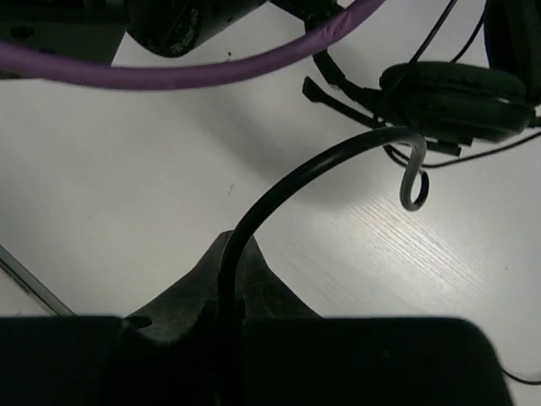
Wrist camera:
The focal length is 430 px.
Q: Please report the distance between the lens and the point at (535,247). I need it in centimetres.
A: From the lens, the point at (535,247) is about 44.2cm away.
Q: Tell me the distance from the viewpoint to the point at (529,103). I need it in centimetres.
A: Seen from the camera, the point at (529,103) lies at a depth of 26.3cm.
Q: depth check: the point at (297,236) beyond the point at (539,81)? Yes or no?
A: Yes
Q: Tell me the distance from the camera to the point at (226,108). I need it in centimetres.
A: The distance between the lens and the point at (226,108) is 43.7cm.
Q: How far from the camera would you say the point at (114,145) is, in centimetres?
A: From where the picture was taken, the point at (114,145) is about 42.3cm away.
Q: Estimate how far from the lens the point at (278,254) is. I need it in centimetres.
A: The photo places the point at (278,254) at a depth of 42.2cm.
